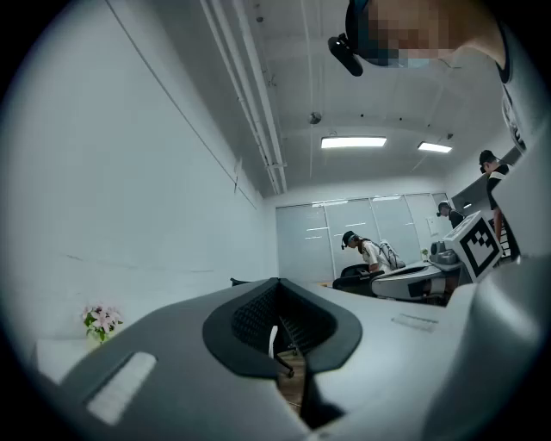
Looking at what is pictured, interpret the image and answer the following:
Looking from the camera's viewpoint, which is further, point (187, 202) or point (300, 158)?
point (300, 158)

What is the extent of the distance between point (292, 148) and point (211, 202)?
2291mm

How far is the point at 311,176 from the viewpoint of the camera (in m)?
2.783

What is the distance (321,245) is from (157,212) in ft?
7.930

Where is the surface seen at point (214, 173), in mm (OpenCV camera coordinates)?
(-598, -439, 1153)

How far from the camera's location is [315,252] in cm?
234.8

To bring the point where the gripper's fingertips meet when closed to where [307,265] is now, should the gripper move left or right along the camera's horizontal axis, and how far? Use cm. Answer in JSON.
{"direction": "right", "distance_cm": 56.9}

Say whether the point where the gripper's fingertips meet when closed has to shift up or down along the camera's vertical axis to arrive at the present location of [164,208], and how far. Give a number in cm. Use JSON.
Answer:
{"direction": "up", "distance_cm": 11.1}

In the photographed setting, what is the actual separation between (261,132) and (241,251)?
1.527 m

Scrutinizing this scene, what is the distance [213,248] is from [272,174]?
1.637 metres

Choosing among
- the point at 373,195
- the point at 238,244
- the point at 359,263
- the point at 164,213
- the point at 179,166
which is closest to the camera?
the point at 164,213

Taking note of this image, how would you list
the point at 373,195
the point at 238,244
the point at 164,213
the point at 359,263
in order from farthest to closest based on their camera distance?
the point at 373,195, the point at 359,263, the point at 238,244, the point at 164,213

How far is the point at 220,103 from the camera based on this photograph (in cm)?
125.5

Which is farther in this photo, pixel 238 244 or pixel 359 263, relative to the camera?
pixel 359 263

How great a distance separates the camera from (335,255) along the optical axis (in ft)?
7.439

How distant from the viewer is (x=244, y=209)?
179.3 centimetres

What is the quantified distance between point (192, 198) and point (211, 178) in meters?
0.327

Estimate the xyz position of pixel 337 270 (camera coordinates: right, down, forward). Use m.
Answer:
(1.129, 0.945, 2.178)

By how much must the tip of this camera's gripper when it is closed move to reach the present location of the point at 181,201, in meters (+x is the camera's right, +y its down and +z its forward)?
(-0.643, -0.166, 0.641)

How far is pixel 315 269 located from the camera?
2.257 metres

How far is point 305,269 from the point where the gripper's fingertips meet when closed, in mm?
2404

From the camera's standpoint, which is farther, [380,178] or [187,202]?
[380,178]

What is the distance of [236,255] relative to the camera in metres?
1.416

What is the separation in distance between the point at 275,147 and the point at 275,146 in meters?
0.023

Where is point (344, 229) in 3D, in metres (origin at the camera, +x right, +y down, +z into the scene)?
(1.341, 0.211, 2.384)

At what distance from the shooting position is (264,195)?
9.443 feet

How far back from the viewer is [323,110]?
1.803 meters
